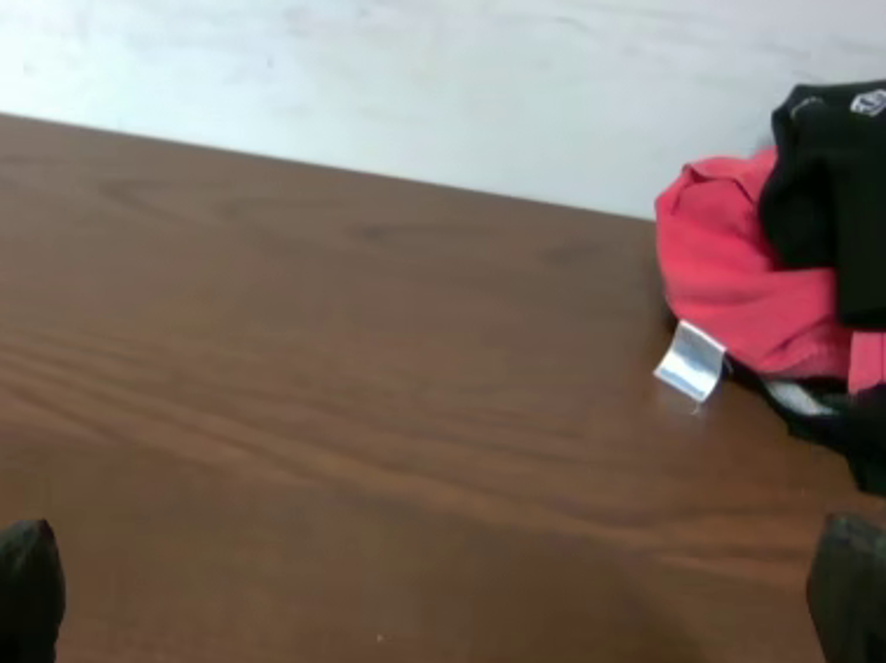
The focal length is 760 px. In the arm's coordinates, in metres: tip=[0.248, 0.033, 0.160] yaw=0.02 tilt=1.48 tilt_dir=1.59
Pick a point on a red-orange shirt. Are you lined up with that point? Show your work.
Red-orange shirt: pixel (753, 270)
Spot straight below the gripper: below the image
Error right in the image ≈ 0.179 m
Error up in the image ≈ 0.301 m
Image right, in the arm's axes = (cos(yaw), sin(yaw)) = (cos(0.02), sin(0.02)) = (1.000, 0.020)
Image up, in the arm's axes = (-sin(yaw), cos(yaw)) = (-0.020, 1.000)
Move = error right × image right + error up × image up = 0.179 × (1.000, 0.020) + 0.301 × (-0.020, 1.000) = (0.173, 0.305) m
Goal = tip + move = (0.248, 0.033) + (0.173, 0.305) = (0.421, 0.338) m
Distance to move = √(0.173² + 0.305²) = 0.351 m
Lined up (within 0.02 m)? 0.351 ≥ 0.02, so no
